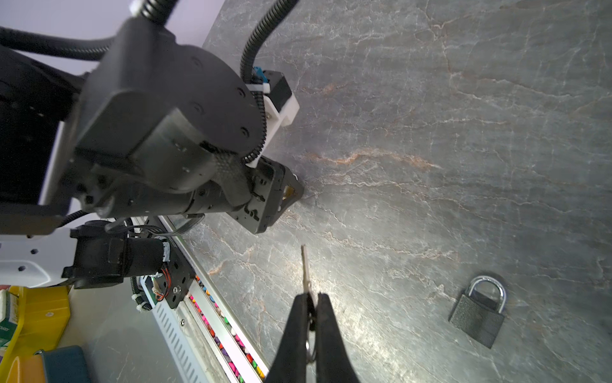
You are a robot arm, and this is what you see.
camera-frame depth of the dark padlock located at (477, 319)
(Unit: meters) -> 0.183 meters
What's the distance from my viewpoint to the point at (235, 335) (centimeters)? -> 31.2 centimeters
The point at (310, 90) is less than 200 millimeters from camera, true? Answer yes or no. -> No
